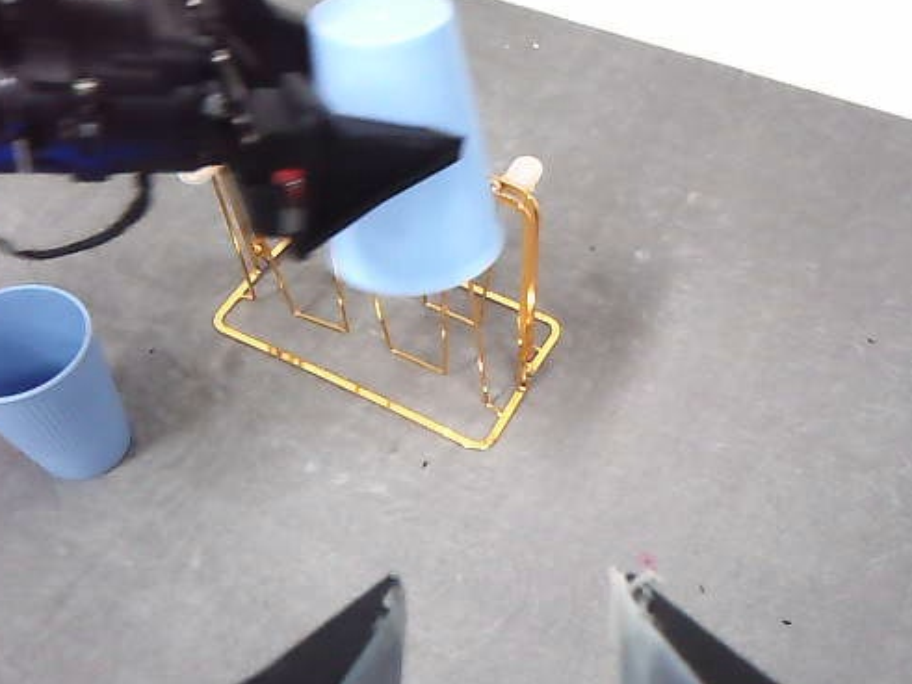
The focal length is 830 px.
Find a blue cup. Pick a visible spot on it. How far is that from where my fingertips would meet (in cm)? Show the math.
Where the fingertips would meet: at (522, 595), depth ≈ 13.4 cm
Blue cup: at (19, 357), depth ≈ 50.9 cm
Ahead = object depth - fingertip depth = 50.9 - 13.4 = 37.5 cm
Right of the fingertips ≈ -30.5 cm
Down from the fingertips ≈ -7.2 cm
Total distance = √(ahead² + right² + down²) = √(37.5² + (-30.5)² + (-7.2)²) = 48.9 cm
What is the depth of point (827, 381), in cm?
60.8
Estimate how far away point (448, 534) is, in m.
0.53
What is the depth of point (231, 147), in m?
0.31
